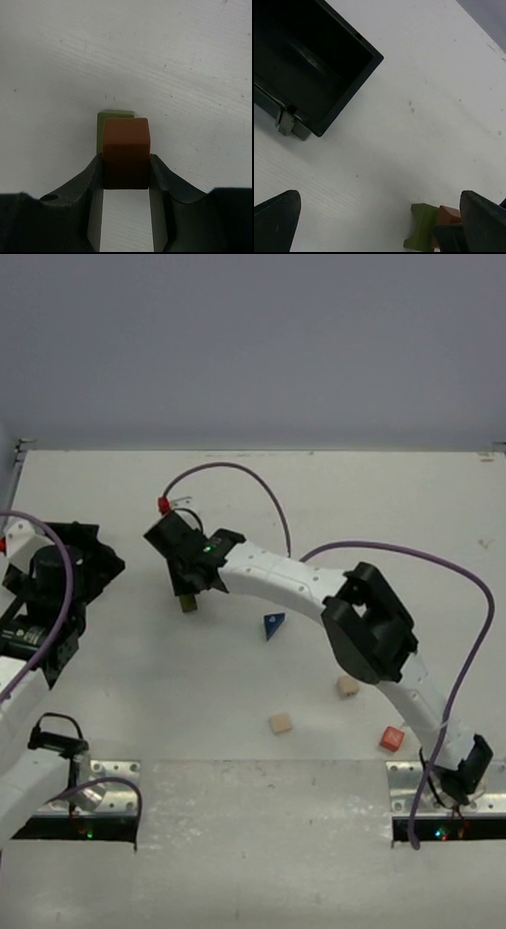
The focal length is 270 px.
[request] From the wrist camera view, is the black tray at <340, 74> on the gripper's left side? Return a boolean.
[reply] true
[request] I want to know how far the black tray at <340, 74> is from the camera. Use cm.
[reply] 33.9 centimeters
